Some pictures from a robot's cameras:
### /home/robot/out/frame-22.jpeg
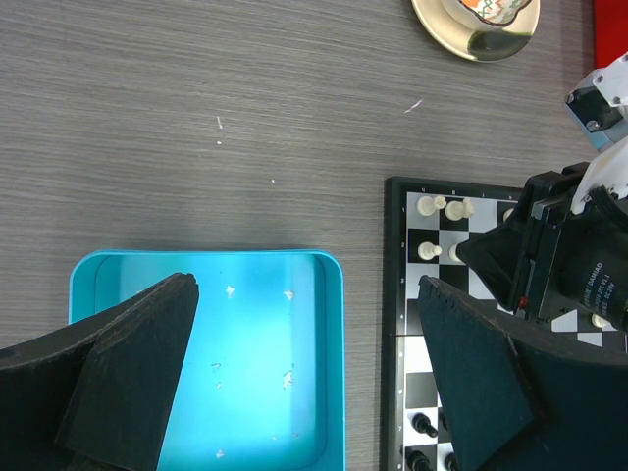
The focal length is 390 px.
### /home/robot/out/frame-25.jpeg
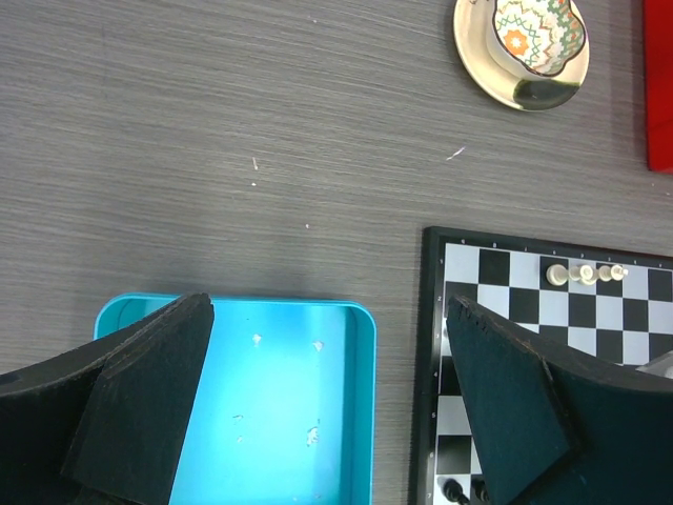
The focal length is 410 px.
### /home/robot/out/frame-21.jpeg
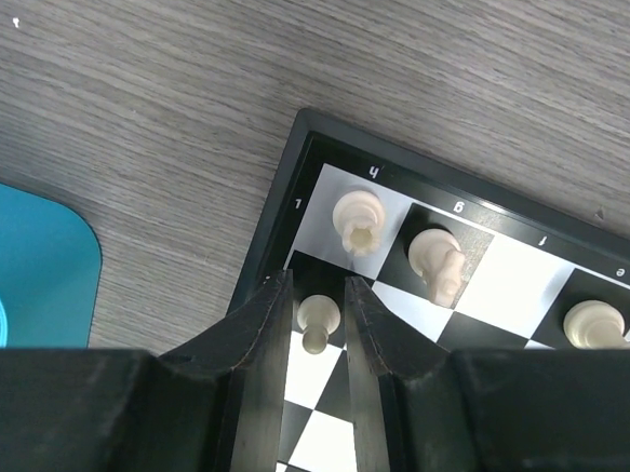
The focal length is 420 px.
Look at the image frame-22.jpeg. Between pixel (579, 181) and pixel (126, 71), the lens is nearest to pixel (579, 181).
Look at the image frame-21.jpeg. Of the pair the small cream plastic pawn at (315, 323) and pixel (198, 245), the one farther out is pixel (198, 245).
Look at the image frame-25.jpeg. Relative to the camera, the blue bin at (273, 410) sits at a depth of 13 inches.
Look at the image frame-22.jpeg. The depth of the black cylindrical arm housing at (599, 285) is 8 inches.
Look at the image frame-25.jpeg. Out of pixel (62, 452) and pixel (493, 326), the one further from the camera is pixel (493, 326).
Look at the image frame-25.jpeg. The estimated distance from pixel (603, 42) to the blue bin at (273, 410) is 20 inches.
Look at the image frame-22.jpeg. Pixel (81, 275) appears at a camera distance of 10 inches.
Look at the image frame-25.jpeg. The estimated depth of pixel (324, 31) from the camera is 14 inches.
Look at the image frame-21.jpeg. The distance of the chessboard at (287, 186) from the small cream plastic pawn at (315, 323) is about 2 inches.
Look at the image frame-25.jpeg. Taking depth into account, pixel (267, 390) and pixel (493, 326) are 10 inches apart.
